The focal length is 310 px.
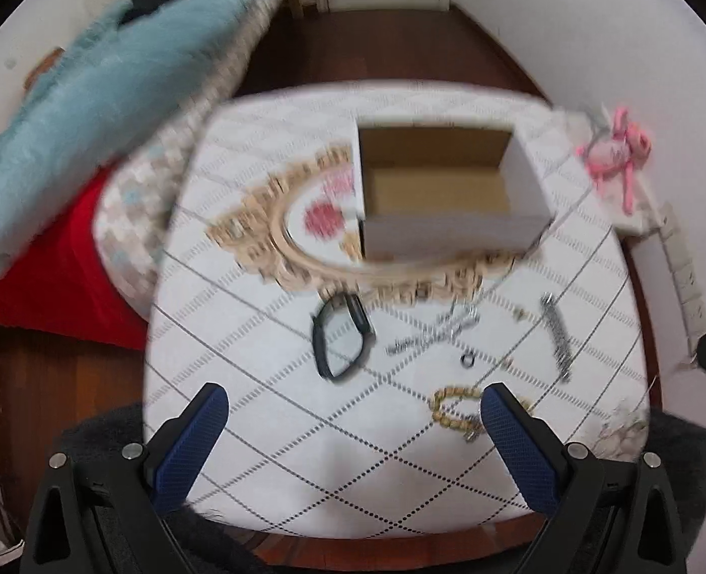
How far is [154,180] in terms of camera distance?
1.144ft

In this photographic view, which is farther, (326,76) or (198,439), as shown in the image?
(326,76)

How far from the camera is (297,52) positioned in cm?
120.8

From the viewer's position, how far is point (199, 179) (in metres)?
0.349

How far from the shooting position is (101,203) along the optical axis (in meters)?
0.301

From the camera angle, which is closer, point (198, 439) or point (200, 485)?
point (198, 439)

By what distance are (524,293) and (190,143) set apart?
0.500 m

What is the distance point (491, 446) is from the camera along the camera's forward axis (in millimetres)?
224

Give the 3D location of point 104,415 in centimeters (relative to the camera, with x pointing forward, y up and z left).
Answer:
(23.9, -14.1, 27.7)

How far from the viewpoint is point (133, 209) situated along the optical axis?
1.057 ft

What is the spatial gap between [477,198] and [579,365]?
20.8 centimetres

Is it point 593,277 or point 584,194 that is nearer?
point 593,277

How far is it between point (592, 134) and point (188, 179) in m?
1.016

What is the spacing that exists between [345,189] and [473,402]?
24.8 cm

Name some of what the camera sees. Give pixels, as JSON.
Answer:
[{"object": "bead bracelet", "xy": [456, 409]}, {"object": "black band", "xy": [343, 338]}]

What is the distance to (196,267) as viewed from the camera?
0.988 feet

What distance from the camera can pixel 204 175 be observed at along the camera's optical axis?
350mm

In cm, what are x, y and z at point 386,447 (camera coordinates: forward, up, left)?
(23.1, -13.3, -2.8)
